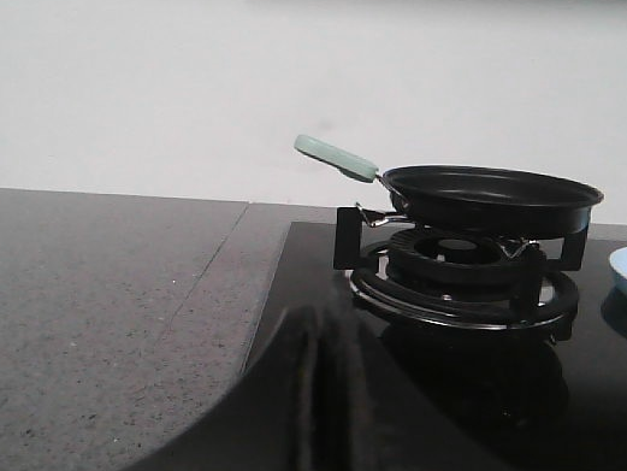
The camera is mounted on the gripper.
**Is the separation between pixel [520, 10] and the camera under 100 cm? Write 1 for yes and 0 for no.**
1

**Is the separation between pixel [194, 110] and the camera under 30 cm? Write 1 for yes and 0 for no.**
0

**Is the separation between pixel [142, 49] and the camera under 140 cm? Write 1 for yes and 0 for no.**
1

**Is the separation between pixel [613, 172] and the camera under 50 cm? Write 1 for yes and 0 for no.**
0

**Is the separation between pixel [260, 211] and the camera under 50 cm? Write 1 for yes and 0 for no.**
0

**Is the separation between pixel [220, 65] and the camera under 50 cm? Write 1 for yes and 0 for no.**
0

